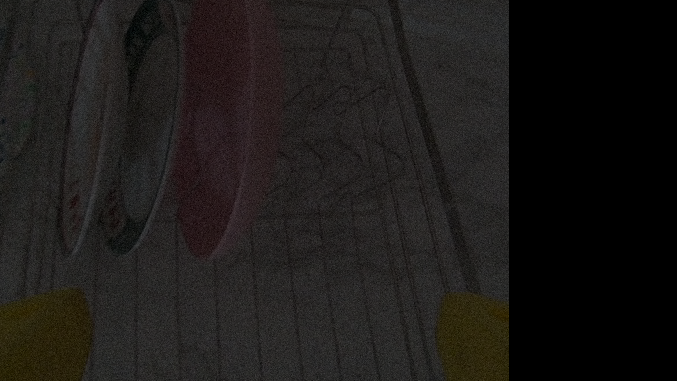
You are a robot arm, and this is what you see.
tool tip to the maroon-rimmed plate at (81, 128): 0.317 m.
